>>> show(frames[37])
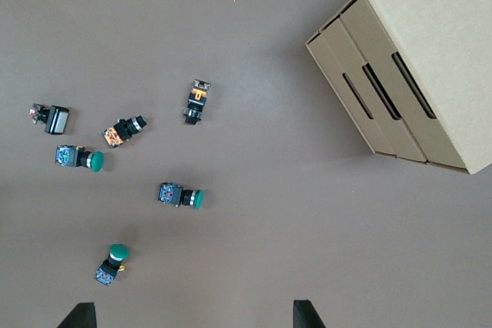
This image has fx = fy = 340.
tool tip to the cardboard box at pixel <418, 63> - 35.7 centimetres
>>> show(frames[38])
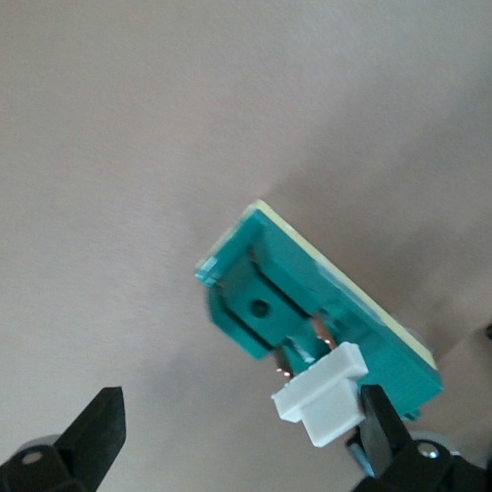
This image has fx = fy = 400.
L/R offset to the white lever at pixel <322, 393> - Right 3.1 centimetres
